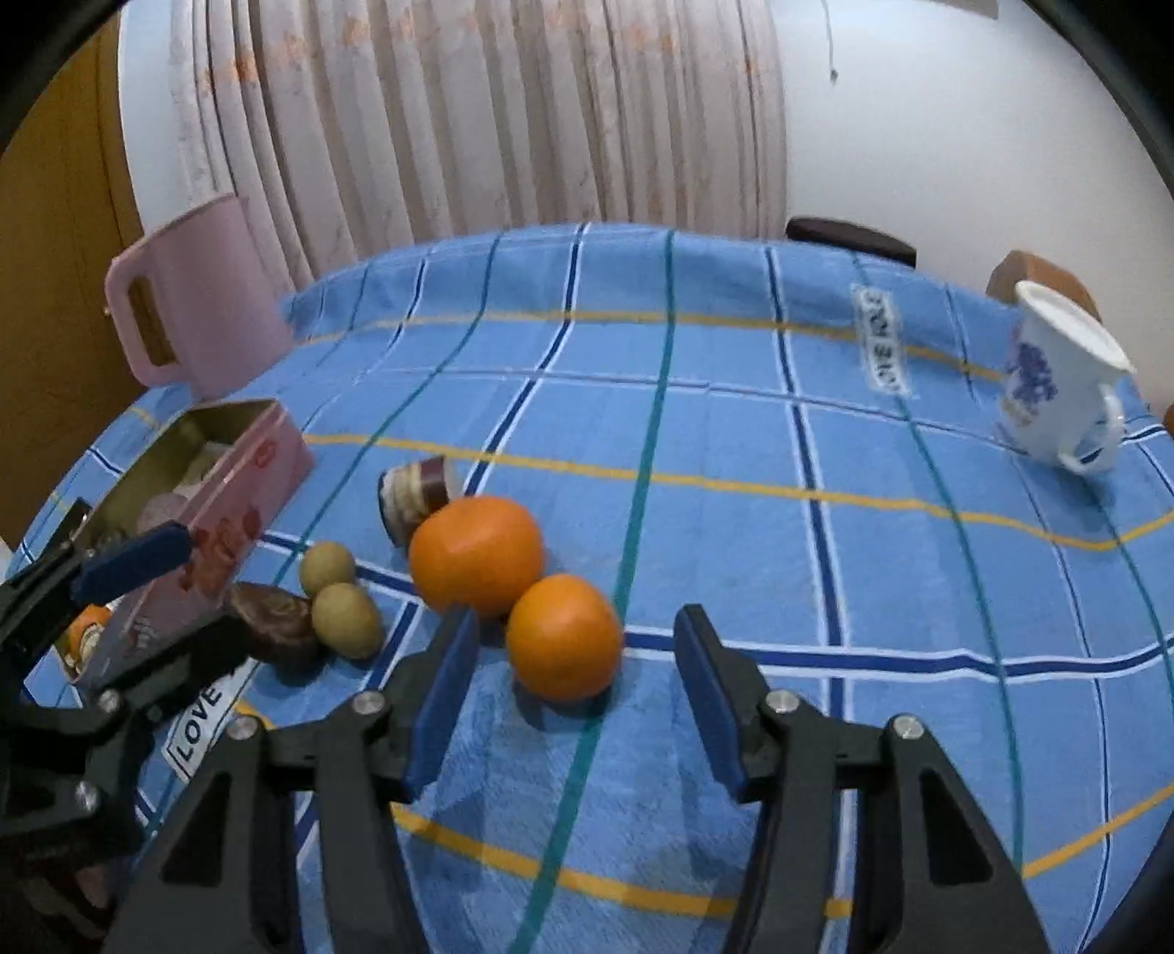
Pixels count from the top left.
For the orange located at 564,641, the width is 3 centimetres.
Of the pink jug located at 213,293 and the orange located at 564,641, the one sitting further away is the pink jug.
